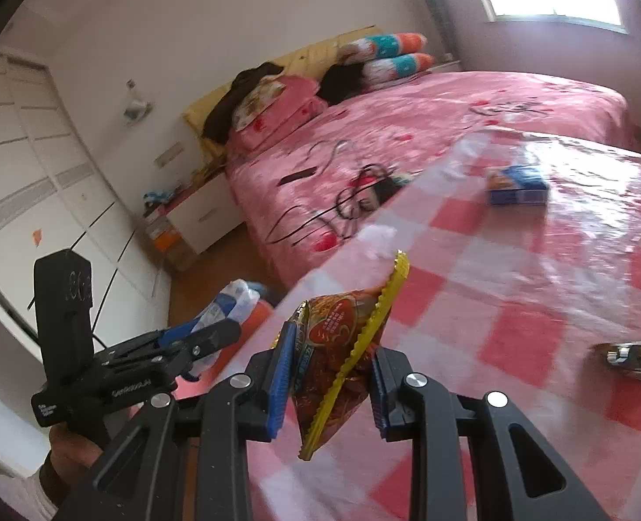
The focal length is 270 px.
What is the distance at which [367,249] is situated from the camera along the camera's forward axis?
27.1cm

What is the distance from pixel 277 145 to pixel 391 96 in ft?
2.405

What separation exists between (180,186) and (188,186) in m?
0.116

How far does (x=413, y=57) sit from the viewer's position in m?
1.575

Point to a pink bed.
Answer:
(417, 117)

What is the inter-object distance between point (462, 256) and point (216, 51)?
7.582ft

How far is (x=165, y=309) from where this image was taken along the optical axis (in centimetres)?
157.8

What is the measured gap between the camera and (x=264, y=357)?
0.307 ft

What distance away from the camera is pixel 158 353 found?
135 millimetres

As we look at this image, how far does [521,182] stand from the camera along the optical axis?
0.213m

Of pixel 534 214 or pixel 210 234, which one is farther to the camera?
pixel 210 234

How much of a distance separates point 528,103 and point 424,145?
48.8 centimetres

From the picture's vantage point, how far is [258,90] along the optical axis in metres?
1.383

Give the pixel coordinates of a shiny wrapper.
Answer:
[636, 360]

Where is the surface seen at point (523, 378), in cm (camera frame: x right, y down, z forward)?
(12.9, 7.6, 12.3)

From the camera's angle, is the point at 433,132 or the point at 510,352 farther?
the point at 433,132

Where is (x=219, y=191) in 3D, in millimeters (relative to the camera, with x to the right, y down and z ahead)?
(-693, -471, 1711)

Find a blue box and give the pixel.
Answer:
(516, 187)

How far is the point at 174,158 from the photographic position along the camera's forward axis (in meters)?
1.812

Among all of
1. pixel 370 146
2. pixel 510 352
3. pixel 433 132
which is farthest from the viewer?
pixel 370 146
